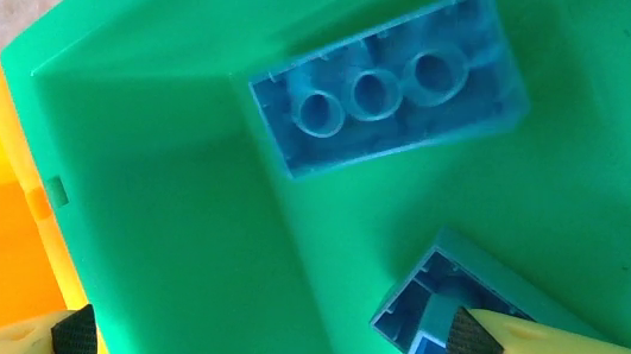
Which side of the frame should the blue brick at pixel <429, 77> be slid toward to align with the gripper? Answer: Left
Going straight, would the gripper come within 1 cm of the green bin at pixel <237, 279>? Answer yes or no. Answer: No
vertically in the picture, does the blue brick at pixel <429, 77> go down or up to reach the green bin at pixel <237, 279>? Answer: Down
